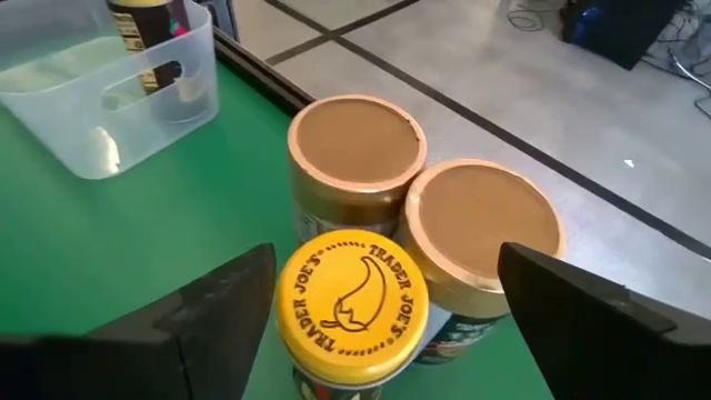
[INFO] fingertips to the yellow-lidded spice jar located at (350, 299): 1.8 centimeters
